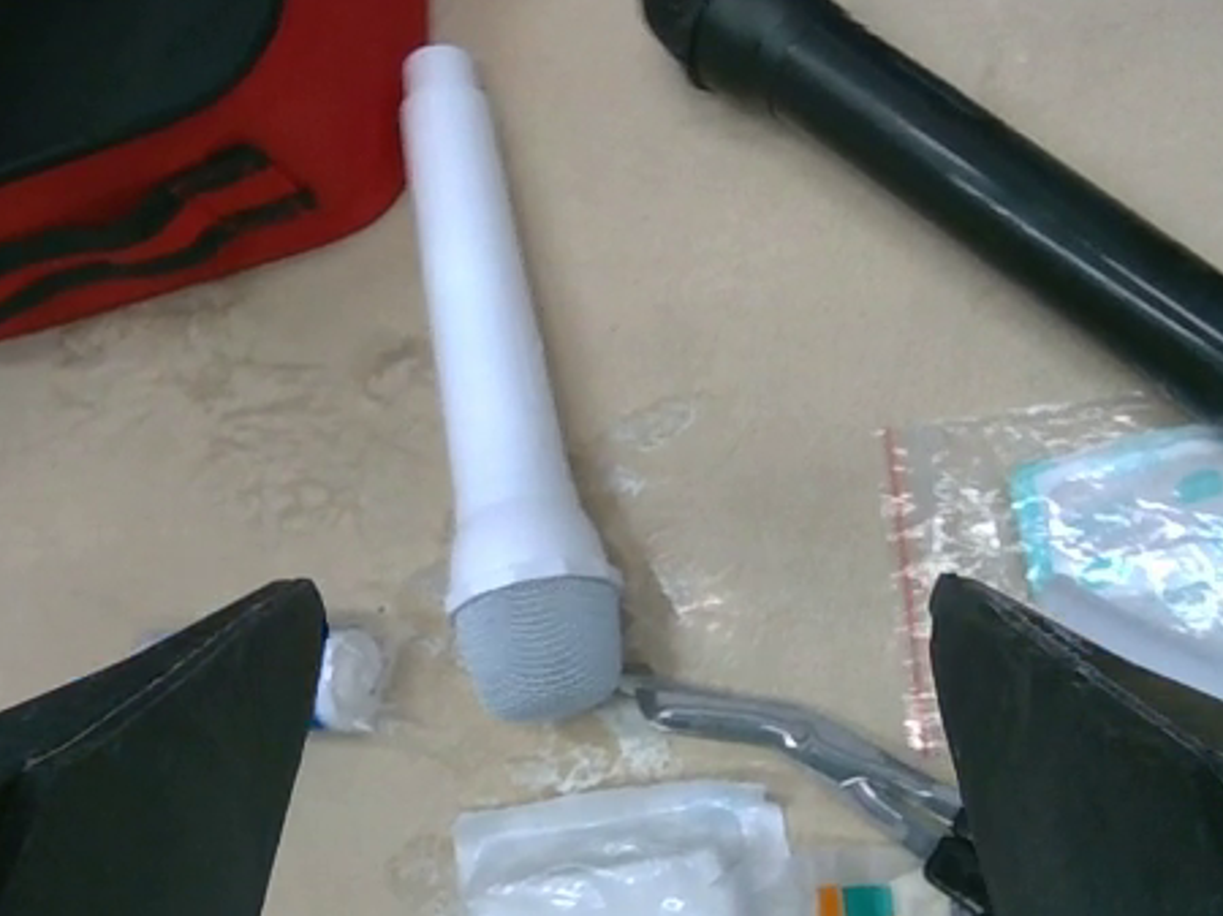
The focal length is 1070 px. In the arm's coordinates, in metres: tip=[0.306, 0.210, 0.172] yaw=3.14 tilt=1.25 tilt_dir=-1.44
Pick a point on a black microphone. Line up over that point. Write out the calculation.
Black microphone: pixel (737, 12)
Going straight down, the gripper lands at: (843, 728)
Offset right in the image ≈ -0.006 m
Offset up in the image ≈ 0.197 m
Image right, in the arm's axes = (cos(yaw), sin(yaw)) = (cos(3.14), sin(3.14)) = (-1.000, 0.002)
Image up, in the arm's axes = (-sin(yaw), cos(yaw)) = (-0.002, -1.000)
Move = offset right × image right + offset up × image up = -0.006 × (-1.000, 0.002) + 0.197 × (-0.002, -1.000) = (0.006, -0.197) m
Goal = tip + move = (0.306, 0.210) + (0.006, -0.197) = (0.312, 0.013) m
Length of the move = √(0.006² + (-0.197)²) = 0.197 m
Lined up already (within 0.02 m)? 0.197 ≥ 0.02, so no
